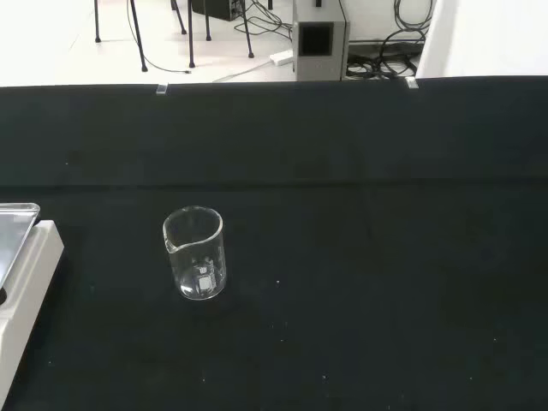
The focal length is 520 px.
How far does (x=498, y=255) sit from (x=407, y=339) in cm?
19.4

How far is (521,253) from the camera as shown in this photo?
2.280 ft

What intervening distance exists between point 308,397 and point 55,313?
0.310 metres

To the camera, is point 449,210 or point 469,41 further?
point 469,41

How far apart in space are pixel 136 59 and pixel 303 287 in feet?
8.014

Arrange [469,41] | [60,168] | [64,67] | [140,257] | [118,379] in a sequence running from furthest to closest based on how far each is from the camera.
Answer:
[64,67] > [469,41] > [60,168] > [140,257] > [118,379]

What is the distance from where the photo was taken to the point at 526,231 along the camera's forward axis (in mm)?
726

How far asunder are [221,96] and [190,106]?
0.216 feet

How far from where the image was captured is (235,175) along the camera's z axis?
816mm

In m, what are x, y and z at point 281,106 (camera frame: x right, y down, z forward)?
(0.009, -0.186, 0.974)

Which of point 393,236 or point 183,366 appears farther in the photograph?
point 393,236

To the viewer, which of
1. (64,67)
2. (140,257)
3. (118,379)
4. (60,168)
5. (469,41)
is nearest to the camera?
(118,379)

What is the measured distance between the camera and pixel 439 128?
36.31 inches

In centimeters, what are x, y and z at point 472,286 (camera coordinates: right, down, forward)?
(24.2, 9.9, 65.2)

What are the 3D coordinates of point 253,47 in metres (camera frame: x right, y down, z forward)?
(-0.130, -0.885, 2.920)

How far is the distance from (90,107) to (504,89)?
0.787 metres

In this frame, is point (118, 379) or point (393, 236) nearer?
point (118, 379)

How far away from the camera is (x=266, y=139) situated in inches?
35.19

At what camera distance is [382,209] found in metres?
0.758

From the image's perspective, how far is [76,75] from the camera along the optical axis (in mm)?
2649

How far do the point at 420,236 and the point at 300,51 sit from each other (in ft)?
5.986

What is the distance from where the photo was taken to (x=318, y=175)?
2.681 ft

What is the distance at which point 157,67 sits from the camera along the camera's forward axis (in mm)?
2735
